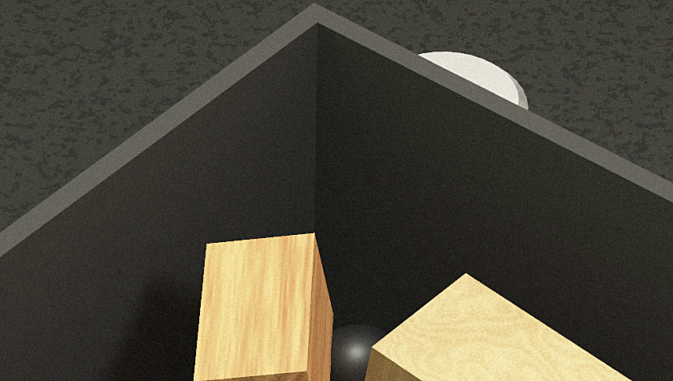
camera to point (x=286, y=196) distance pls
1164 mm from the camera.
What's the distance to point (x=579, y=366) from the camera position?
The depth is 1025 mm.
Is it the case that point (x=155, y=337) lies farther from the camera than point (x=34, y=117)? True or false?
false
Give the depth of point (x=46, y=217) relative to the camera.
It's about 1036 mm away.
What's the camera depth reading for point (x=424, y=45)?
Its depth is about 1391 mm.
Between point (x=424, y=45) and point (x=155, y=337), what's the distance?
Roughly 311 mm.
How far is point (x=268, y=125) away from point (x=286, y=196)?
~46 mm
How far is point (x=46, y=217) from point (x=579, y=366)?
Straight line: 196 mm.
